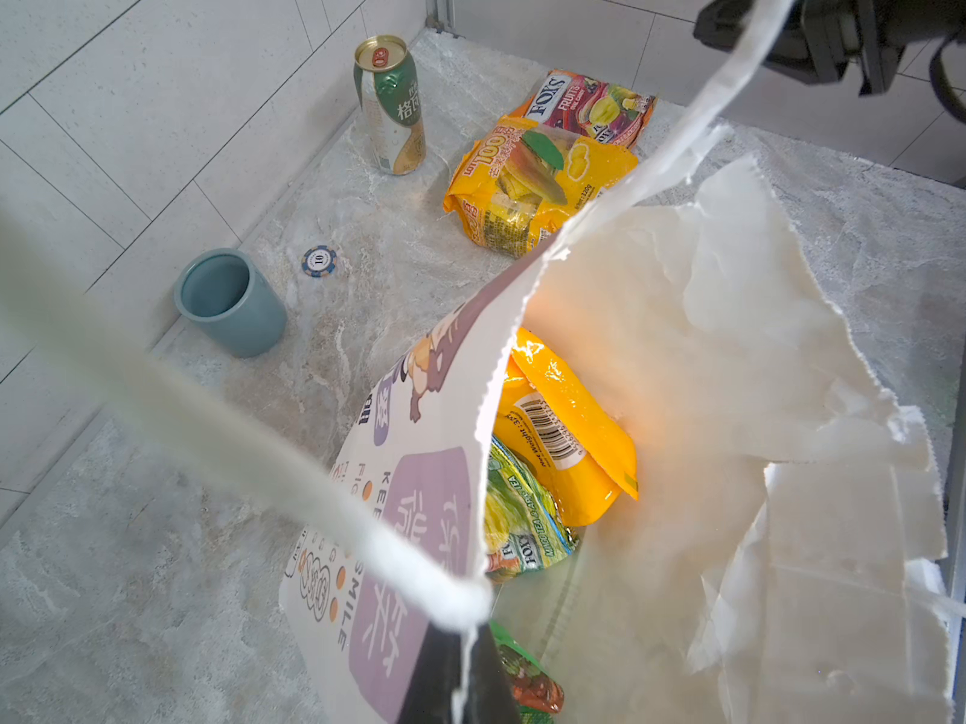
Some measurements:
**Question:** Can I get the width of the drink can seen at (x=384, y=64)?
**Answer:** 6.5 centimeters.

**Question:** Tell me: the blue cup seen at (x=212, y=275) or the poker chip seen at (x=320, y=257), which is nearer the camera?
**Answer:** The blue cup.

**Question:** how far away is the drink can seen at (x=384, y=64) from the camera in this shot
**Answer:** 41.3 centimeters.

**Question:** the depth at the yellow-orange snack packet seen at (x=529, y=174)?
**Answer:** 43.2 centimeters.

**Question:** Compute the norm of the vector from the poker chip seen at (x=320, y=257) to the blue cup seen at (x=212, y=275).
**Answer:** 11.5 centimeters.

